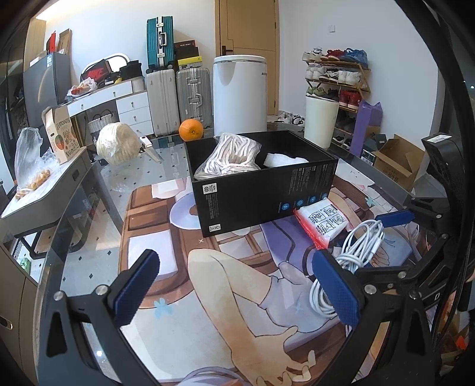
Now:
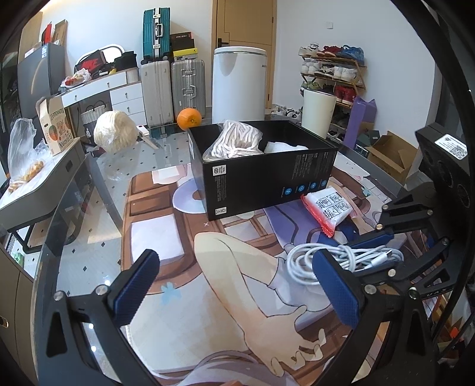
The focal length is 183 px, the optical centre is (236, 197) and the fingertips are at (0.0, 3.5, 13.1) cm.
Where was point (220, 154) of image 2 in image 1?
[213, 171]
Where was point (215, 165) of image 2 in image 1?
[205, 183]
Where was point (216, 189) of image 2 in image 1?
[208, 207]
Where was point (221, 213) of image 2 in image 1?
[215, 230]
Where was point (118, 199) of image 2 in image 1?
[123, 210]
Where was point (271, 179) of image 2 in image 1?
[266, 195]
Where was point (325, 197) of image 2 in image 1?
[318, 211]
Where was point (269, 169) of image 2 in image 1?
[264, 184]
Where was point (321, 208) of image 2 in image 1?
[313, 223]
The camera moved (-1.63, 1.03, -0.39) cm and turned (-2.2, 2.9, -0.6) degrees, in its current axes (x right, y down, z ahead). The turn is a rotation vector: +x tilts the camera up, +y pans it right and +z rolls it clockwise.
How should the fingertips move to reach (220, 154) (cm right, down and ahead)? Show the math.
Match in image 1: (213, 171)
Lens distortion: small
With the camera's turn undone = (213, 171) rotated by (2.2, -2.9, 0.6) degrees = (204, 163)
Parallax in x = 204 - 220 = -16 px
Pixels from centre = 204 - 236 = -32 px
Depth = (focal length * move right - pixels from centre * move ahead) / parallax = (183 * (-1.63) - (-32) * (-0.39)) / (-16) = (-298.29 - 12.48) / (-16) = -310.77 / (-16) = 19.4 cm
Right of the camera = (x - centre x) * depth / focal length = (220 - 236) * 19.4 / 183 = -1.7 cm
Down from the camera = (y - centre y) * depth / focal length = (154 - 197) * 19.4 / 183 = -4.6 cm
Offset = (right, down, depth) - fingertips = (-1.7, -4.6, 19.4) - (0.0, 3.5, 13.1) = (-1.7, -8.1, 6.3) cm
Would closing now pinch that exact spot? no
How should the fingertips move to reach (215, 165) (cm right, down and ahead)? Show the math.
Match in image 1: (205, 183)
Lens distortion: small
With the camera's turn undone = (205, 183) rotated by (2.2, -2.9, 0.6) degrees = (195, 175)
Parallax in x = 195 - 215 = -20 px
Pixels from centre = 195 - 236 = -41 px
Depth = (focal length * move right - pixels from centre * move ahead) / parallax = (183 * (-1.63) - (-41) * (-0.39)) / (-20) = (-298.29 - 15.99) / (-20) = -314.28 / (-20) = 15.7 cm
Right of the camera = (x - centre x) * depth / focal length = (215 - 236) * 15.7 / 183 = -1.8 cm
Down from the camera = (y - centre y) * depth / focal length = (165 - 197) * 15.7 / 183 = -2.7 cm
Offset = (right, down, depth) - fingertips = (-1.8, -2.7, 15.7) - (0.0, 3.5, 13.1) = (-1.8, -6.2, 2.6) cm
Would closing now pinch that exact spot? no
